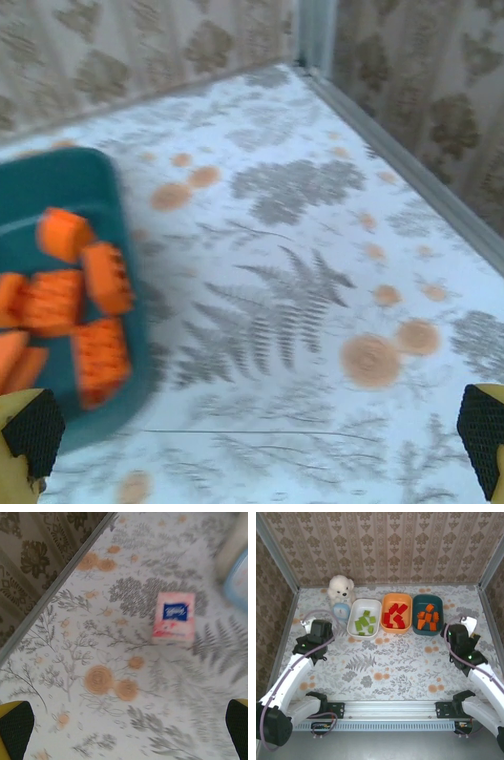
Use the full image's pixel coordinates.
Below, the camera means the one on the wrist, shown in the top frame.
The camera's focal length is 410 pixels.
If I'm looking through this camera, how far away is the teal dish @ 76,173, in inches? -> ~14.2 in
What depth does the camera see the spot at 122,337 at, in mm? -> ~302 mm
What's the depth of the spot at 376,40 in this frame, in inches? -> ~18.3 in
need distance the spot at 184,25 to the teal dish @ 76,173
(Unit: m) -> ~0.257 m
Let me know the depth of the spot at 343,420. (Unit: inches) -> ~10.4 in
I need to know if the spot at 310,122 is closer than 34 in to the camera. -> yes
